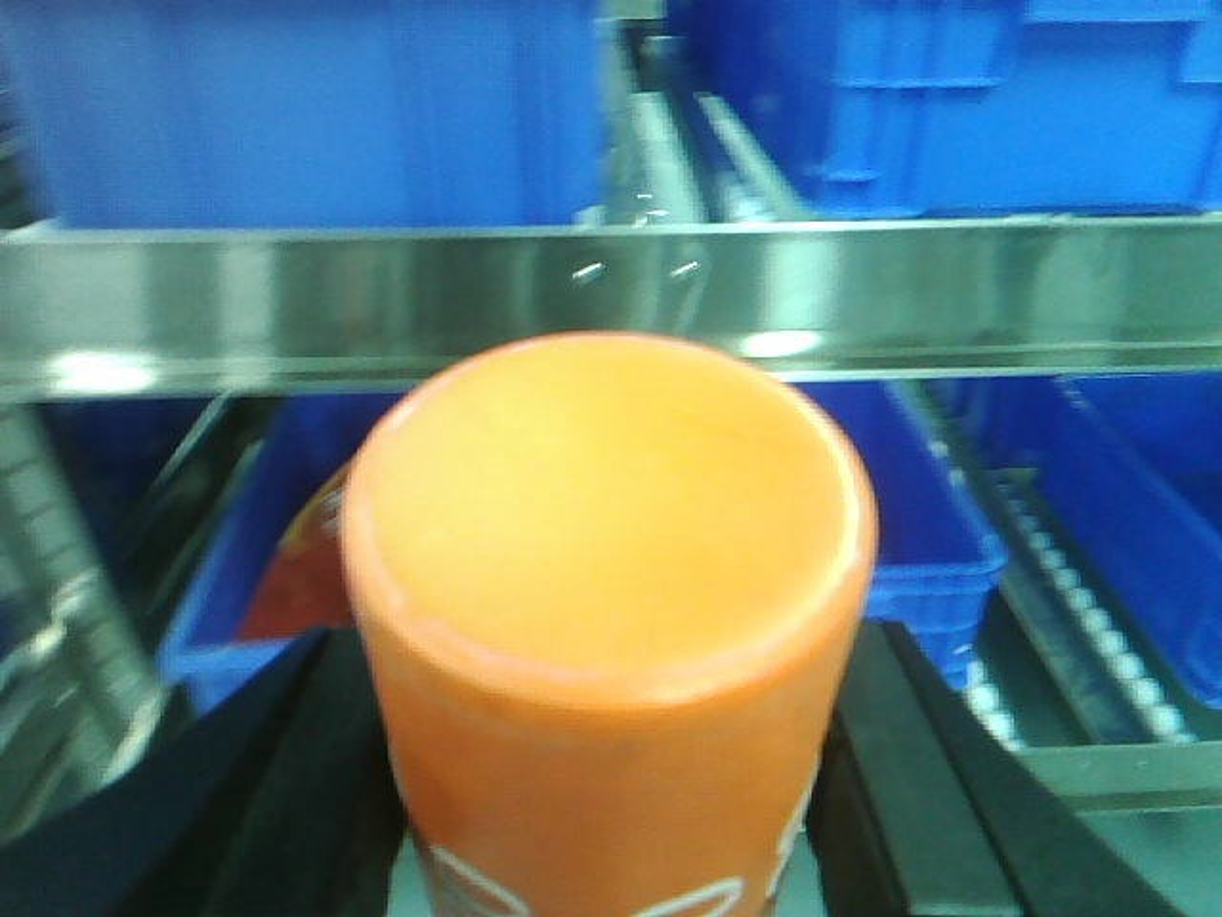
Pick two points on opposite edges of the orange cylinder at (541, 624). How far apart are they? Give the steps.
Real span ~ 4.0 cm
Opposite edges: (359, 624), (856, 624)
Span in the image = 856 - 359 = 497 px
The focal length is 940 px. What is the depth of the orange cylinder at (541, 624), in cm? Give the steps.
Depth = focal length * real span / span in the image = 940 * 4.0 / 497 = 7.6 cm
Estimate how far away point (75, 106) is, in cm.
50.4
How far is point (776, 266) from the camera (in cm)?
52.7
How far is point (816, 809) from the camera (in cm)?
9.3
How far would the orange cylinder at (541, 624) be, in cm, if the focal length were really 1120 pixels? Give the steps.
Depth = focal length * real span / span in the image = 1120 * 4.0 / 497 = 9.0 cm
